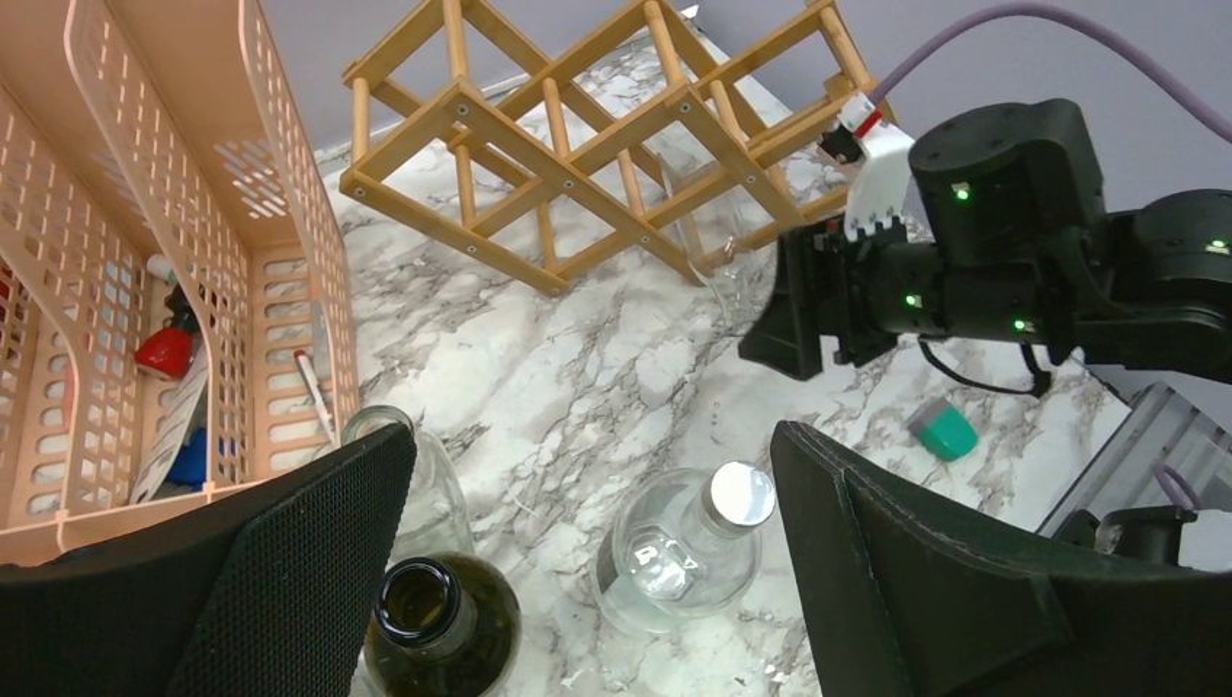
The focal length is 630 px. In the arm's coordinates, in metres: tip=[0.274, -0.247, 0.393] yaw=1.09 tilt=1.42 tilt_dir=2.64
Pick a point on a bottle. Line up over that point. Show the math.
Bottle: at (673, 565)
Where the gripper would land: (528, 639)
Error right in the image ≈ 0.071 m
Error up in the image ≈ 0.019 m
Image right, in the arm's axes = (cos(yaw), sin(yaw)) = (cos(1.09), sin(1.09)) = (0.462, 0.887)
Image up, in the arm's axes = (-sin(yaw), cos(yaw)) = (-0.887, 0.462)
Move = error right × image right + error up × image up = 0.071 × (0.462, 0.887) + 0.019 × (-0.887, 0.462) = (0.016, 0.072) m
Target = tip + move = (0.274, -0.247) + (0.016, 0.072) = (0.290, -0.175) m
Length of the move = √(0.016² + 0.072²) = 0.074 m
Lined up before the move (within 0.02 m)? 0.074 ≥ 0.02, so no
